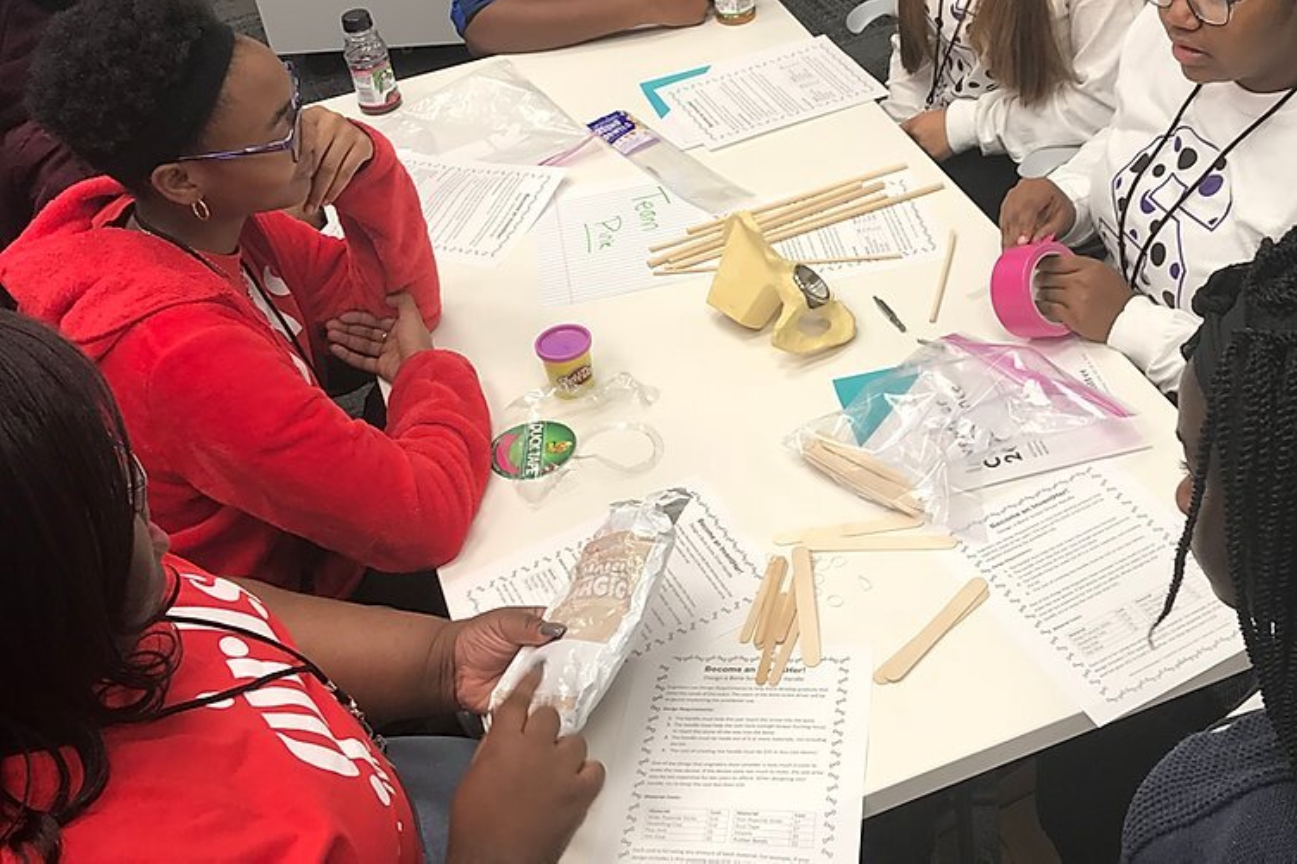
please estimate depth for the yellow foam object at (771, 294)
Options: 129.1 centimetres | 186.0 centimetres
186.0 centimetres
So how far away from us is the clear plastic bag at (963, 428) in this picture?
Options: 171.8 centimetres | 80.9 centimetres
171.8 centimetres
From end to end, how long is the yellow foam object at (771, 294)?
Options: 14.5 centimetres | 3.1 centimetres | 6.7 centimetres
14.5 centimetres
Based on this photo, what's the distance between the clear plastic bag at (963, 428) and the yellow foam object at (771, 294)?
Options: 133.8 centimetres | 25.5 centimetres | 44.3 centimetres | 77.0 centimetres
25.5 centimetres
